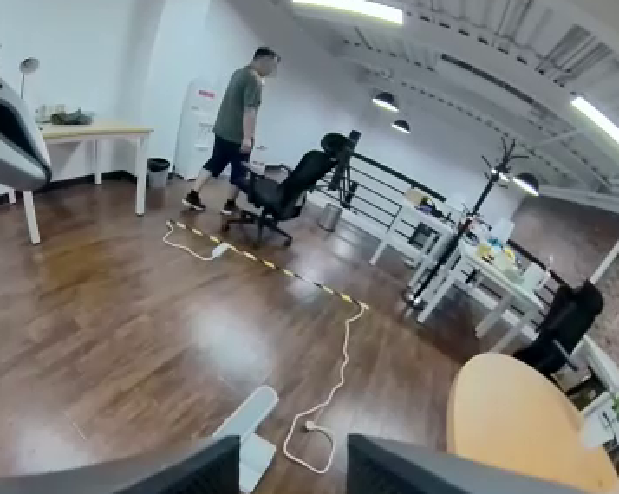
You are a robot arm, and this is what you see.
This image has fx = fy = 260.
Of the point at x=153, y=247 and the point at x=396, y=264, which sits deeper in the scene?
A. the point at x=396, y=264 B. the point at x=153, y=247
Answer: A
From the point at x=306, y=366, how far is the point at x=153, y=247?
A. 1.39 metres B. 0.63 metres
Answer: A
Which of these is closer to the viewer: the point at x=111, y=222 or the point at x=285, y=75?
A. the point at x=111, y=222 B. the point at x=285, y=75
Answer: A
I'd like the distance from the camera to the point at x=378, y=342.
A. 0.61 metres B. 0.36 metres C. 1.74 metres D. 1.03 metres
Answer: C
